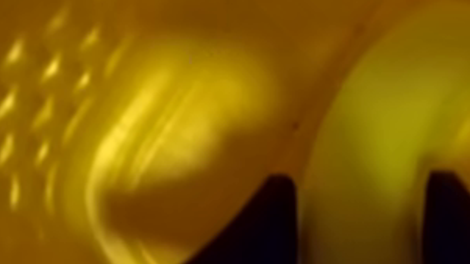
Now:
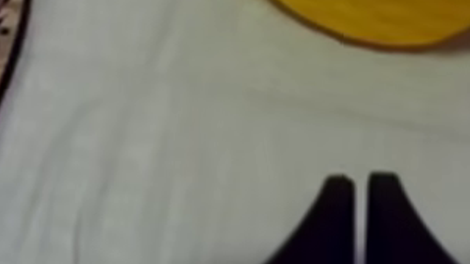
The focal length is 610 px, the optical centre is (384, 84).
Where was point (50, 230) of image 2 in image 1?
out of view
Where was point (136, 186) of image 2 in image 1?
out of view
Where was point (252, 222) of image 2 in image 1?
out of view
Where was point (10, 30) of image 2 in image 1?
out of view
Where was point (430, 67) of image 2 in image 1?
out of view
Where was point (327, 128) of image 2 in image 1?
out of view
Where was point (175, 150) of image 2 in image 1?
out of view
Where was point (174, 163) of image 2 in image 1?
out of view
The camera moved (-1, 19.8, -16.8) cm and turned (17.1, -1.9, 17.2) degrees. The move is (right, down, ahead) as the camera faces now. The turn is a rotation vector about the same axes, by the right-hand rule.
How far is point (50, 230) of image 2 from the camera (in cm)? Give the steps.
Match in image 1: out of view, so can't triangulate
Depth by eye ≈ 27.0 cm
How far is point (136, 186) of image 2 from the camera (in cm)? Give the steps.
Match in image 1: out of view, so can't triangulate
Depth by eye ≈ 28.8 cm
